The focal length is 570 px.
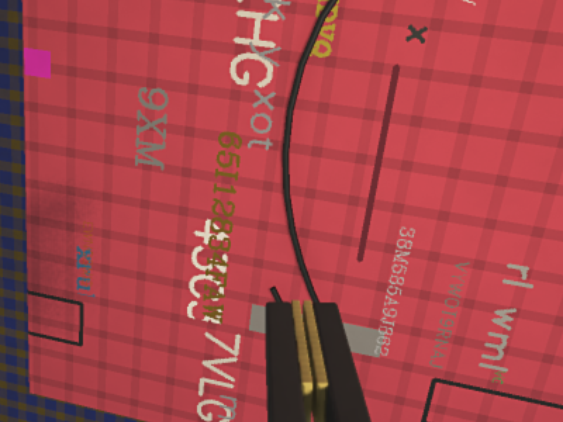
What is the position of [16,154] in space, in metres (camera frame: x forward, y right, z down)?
(1.194, -0.573, -0.124)

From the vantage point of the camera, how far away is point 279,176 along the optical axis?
37.0 centimetres

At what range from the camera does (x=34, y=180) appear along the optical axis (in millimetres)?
399

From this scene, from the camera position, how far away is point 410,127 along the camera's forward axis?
0.35m

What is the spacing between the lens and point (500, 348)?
38.6 centimetres

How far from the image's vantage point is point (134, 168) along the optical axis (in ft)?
1.26

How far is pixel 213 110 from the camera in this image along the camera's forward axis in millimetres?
363

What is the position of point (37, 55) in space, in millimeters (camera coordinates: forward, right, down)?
(368, -163, -104)

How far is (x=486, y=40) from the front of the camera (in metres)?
0.33

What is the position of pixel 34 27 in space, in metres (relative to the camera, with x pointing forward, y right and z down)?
(0.362, -0.163, -0.121)

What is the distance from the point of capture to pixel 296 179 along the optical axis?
369mm

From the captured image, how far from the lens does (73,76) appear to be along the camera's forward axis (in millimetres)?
369
